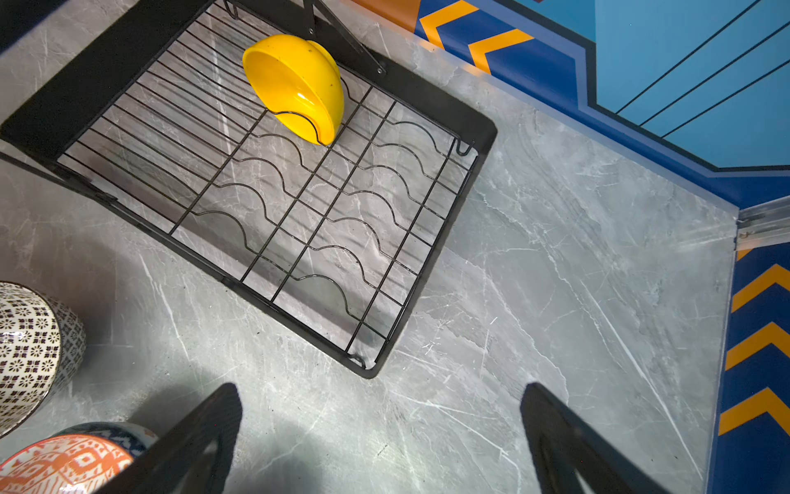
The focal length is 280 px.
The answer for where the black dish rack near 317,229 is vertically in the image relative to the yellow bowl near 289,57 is down.
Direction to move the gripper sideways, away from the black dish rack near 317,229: right.
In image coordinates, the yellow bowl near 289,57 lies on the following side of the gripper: left.
